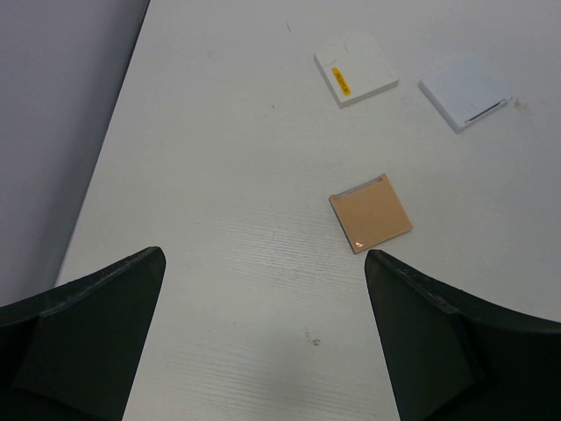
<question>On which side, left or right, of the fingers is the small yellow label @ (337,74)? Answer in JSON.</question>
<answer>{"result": "right"}</answer>
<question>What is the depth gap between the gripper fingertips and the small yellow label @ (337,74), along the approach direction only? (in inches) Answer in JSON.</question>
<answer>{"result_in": 11.9}</answer>
